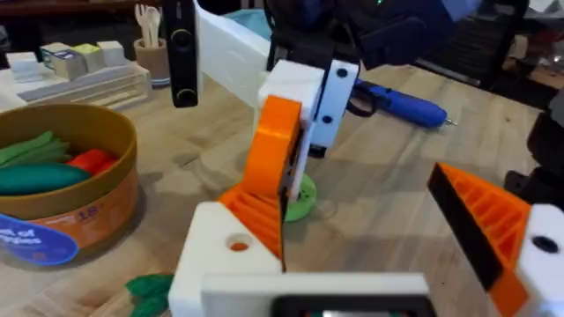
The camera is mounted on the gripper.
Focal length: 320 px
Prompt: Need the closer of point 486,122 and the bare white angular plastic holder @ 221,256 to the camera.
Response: bare white angular plastic holder @ 221,256

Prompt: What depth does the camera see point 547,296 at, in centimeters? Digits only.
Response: 9.2

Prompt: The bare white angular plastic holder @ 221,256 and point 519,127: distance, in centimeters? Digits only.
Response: 79.7

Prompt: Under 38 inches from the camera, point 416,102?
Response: Yes

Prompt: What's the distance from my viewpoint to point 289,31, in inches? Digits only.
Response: 9.5

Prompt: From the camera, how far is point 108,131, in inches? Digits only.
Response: 13.2

